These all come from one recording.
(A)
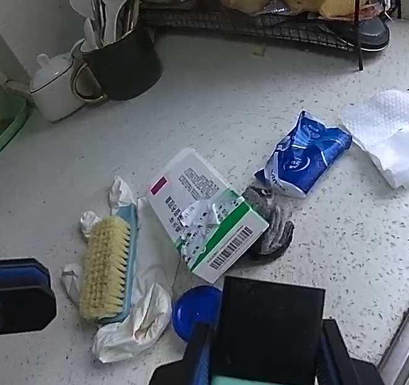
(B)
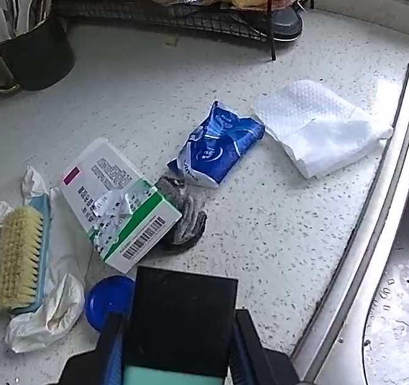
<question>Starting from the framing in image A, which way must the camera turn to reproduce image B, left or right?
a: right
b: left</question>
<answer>a</answer>
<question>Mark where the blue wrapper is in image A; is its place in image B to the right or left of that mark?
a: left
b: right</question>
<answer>a</answer>
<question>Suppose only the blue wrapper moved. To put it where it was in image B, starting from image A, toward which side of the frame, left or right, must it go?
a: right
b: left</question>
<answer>b</answer>
